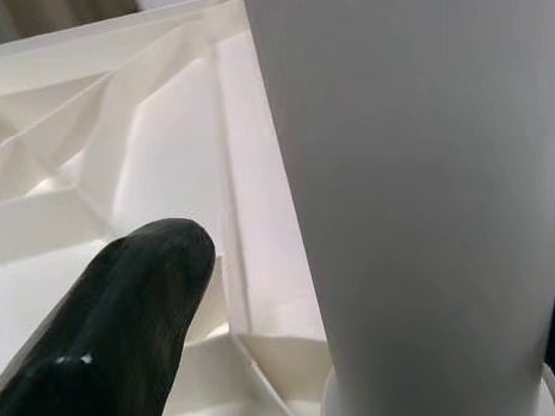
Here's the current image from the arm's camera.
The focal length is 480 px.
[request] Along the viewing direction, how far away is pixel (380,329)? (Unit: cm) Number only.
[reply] 6.3
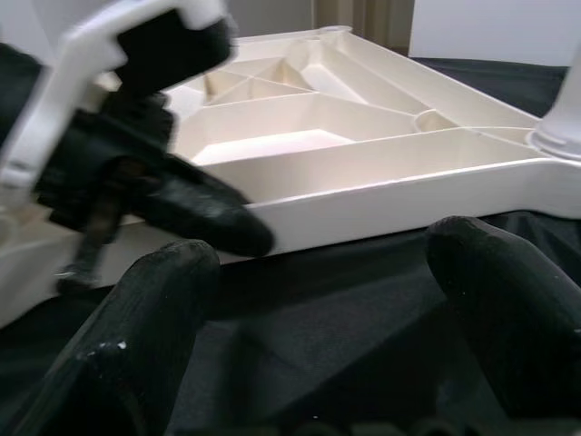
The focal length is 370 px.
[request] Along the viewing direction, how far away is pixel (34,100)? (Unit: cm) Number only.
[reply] 10.8
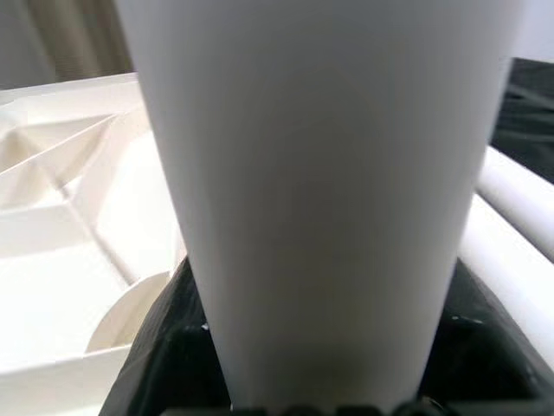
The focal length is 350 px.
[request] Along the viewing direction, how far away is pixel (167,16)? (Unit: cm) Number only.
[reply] 4.2
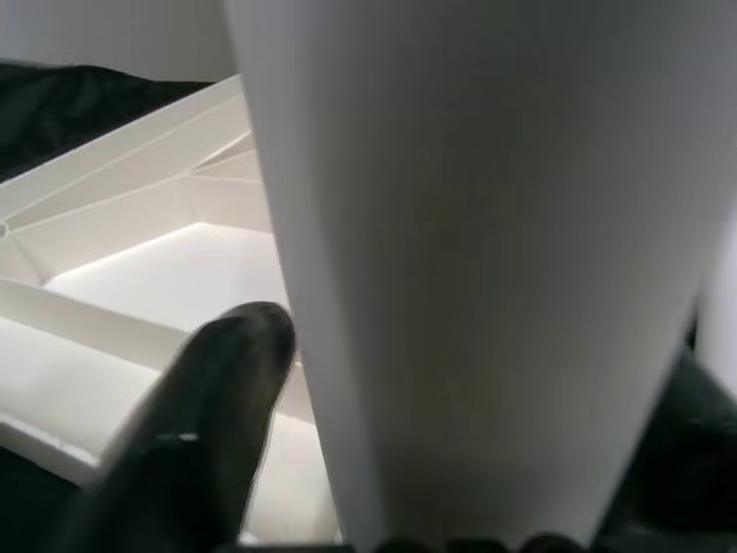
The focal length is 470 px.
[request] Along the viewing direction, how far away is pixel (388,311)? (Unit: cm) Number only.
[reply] 6.2
